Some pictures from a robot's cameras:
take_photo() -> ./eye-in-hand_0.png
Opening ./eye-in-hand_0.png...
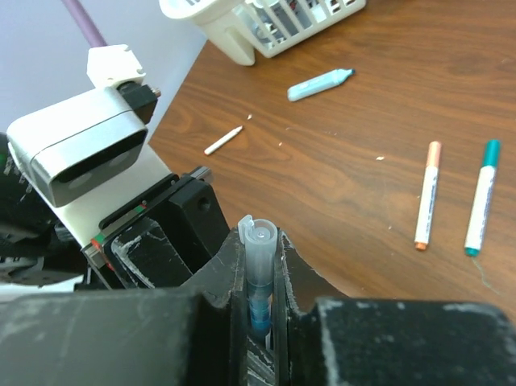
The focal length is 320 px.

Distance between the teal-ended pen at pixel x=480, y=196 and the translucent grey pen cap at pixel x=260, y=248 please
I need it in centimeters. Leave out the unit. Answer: 30.4
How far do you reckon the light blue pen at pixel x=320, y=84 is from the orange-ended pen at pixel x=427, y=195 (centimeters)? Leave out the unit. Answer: 22.0
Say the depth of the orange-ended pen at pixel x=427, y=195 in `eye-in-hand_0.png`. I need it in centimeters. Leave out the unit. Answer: 34.3
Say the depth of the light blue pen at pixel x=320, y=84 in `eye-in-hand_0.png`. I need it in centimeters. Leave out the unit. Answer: 45.7
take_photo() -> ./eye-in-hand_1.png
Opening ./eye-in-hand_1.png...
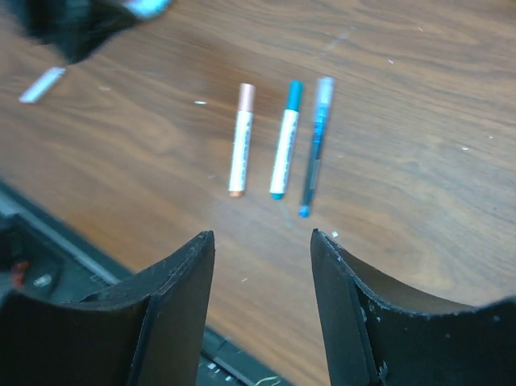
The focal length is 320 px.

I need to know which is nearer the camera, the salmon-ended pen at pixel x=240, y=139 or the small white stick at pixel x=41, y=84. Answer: salmon-ended pen
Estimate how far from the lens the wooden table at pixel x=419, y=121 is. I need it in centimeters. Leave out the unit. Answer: 29.0
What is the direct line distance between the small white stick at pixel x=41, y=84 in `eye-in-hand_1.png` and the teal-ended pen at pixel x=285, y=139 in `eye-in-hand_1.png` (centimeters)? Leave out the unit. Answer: 38.2
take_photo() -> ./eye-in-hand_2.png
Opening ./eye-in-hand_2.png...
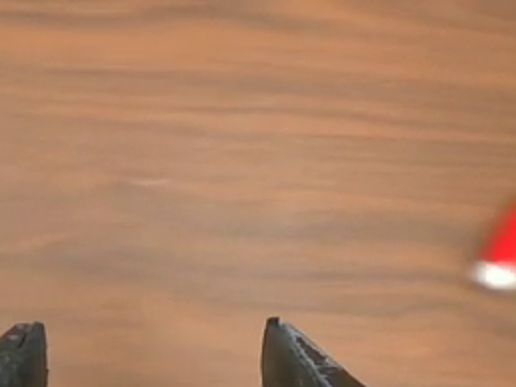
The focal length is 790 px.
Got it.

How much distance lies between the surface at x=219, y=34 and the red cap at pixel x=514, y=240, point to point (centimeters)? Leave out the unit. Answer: 14.2
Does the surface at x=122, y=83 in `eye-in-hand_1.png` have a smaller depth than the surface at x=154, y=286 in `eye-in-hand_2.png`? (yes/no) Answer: No
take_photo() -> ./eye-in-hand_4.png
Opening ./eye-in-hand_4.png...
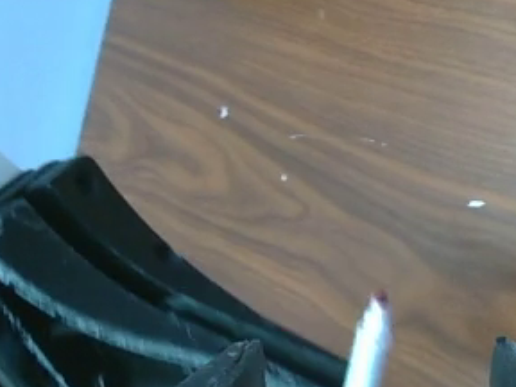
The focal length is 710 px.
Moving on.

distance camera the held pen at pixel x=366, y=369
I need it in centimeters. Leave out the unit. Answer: 20.2
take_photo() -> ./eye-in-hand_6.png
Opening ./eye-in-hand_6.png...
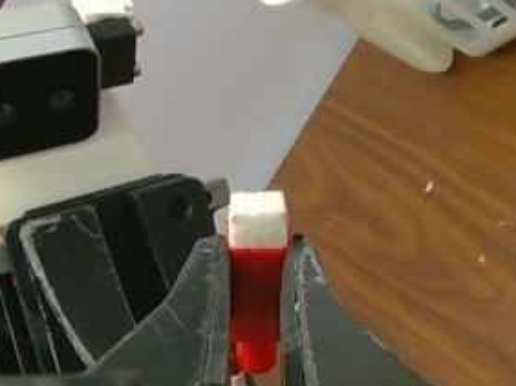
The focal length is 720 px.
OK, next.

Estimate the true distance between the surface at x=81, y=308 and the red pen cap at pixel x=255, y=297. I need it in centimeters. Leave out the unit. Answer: 8.5
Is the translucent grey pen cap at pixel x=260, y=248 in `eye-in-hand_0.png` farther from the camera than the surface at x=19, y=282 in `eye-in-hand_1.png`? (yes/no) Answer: No
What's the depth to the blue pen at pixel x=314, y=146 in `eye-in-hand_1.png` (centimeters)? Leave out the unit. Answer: 31.7
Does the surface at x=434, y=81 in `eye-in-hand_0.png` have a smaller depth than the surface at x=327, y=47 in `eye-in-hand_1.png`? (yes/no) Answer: No
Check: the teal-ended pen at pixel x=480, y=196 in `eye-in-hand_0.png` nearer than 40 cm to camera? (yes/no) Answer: Yes
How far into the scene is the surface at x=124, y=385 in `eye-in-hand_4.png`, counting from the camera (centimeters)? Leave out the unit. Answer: 21.4
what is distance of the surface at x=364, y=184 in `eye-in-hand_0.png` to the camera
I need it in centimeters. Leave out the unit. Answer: 39.2
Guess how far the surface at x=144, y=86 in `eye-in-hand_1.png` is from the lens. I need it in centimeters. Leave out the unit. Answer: 39.6
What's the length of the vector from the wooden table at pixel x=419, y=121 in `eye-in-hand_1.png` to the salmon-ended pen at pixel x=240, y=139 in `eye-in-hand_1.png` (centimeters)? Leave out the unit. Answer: 17.6
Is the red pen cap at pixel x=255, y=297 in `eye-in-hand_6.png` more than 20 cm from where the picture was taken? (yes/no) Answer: No
